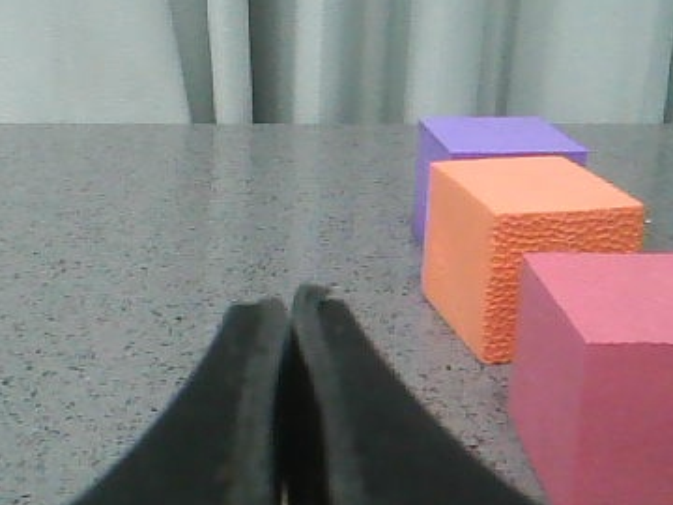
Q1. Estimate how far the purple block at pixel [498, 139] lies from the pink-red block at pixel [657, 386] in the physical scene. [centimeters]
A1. 19.1 centimeters

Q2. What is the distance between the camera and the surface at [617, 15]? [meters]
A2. 0.666 meters

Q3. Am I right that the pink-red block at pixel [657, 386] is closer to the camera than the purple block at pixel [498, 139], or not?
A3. yep

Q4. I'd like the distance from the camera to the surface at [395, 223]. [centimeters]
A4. 48.2 centimeters

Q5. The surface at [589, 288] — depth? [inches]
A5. 10.9 inches

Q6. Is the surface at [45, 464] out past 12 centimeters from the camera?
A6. yep

